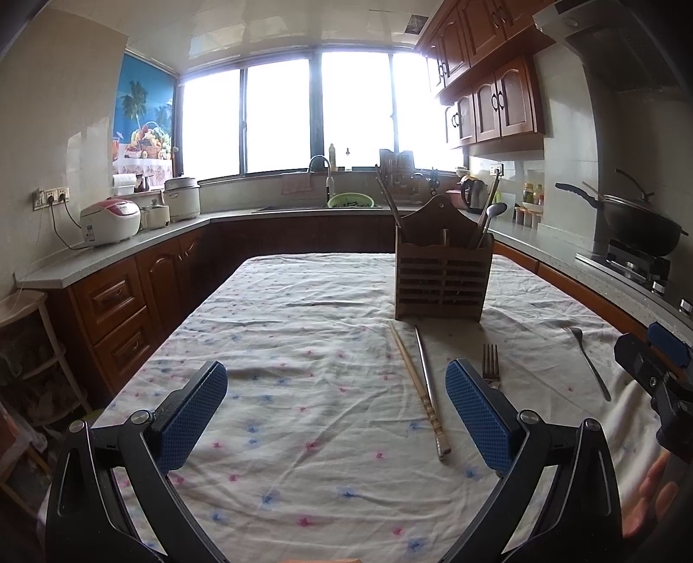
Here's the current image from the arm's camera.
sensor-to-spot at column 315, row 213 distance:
1.49 m.
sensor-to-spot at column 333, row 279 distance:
0.56 m.
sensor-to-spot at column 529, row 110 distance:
0.75 m.
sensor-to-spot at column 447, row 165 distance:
2.00 m.
